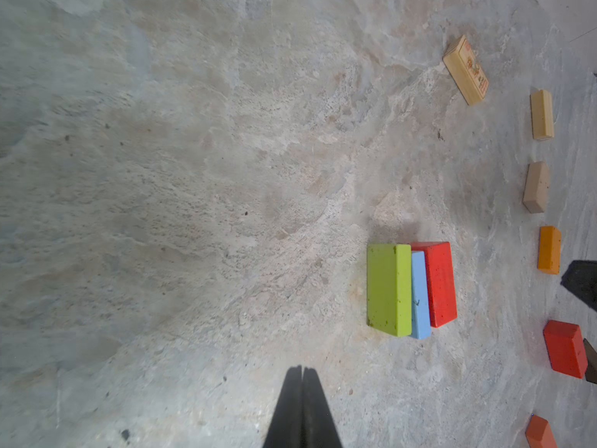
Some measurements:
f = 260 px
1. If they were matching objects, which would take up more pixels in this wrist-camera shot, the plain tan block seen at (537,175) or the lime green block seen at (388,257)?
The lime green block.
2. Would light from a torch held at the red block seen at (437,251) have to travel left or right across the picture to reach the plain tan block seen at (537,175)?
Right.
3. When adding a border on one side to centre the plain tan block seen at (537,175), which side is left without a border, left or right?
Left.
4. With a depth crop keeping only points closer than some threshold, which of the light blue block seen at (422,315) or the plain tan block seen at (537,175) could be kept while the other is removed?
The light blue block.
